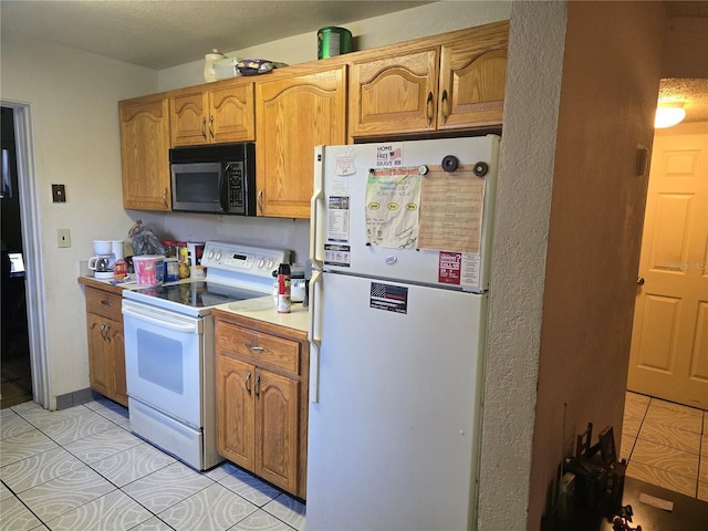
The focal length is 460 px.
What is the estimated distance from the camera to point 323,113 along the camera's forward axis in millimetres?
2213

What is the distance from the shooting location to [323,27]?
2.52 metres

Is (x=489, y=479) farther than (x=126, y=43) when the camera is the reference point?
No

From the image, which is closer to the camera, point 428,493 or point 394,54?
point 428,493

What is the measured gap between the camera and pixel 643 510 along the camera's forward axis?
1.63 metres

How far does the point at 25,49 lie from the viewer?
2812 millimetres

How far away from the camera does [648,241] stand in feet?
11.8

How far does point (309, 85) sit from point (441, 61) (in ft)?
2.34

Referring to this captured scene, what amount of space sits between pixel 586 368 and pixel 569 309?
0.44m

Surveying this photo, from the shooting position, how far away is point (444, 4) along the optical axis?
216cm

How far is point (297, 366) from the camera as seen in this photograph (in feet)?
6.72

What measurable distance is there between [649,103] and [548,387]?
4.93 feet

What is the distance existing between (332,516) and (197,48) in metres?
2.78

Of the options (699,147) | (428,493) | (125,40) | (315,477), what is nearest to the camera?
(428,493)

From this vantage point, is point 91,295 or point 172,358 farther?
point 91,295

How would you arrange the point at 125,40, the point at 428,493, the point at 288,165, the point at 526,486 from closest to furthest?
the point at 526,486 → the point at 428,493 → the point at 288,165 → the point at 125,40

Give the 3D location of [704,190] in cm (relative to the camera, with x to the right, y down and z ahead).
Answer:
(254, -54, 333)

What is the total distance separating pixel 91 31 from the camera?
2.68m

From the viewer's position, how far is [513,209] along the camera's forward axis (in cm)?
116

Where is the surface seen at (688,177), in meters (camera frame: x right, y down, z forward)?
(2.47, -0.65, 3.39)

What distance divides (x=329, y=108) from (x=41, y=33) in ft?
6.42

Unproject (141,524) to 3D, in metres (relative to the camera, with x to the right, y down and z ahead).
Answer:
(-0.95, 1.16, 2.05)

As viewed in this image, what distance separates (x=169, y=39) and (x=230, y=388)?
6.88 ft
